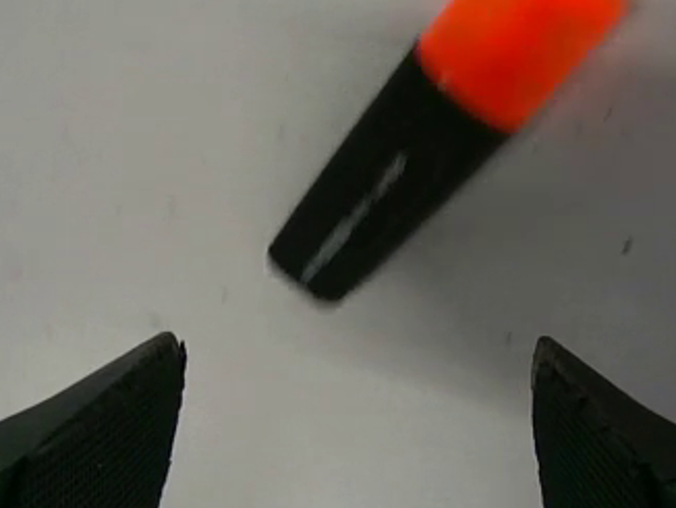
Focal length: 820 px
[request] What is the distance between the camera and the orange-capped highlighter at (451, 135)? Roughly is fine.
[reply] I'd say 167 mm.
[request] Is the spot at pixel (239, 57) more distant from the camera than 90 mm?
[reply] yes
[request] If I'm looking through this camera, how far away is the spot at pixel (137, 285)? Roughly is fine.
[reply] Its depth is about 248 mm.
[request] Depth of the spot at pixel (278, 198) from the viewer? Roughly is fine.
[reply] Estimated at 211 mm.
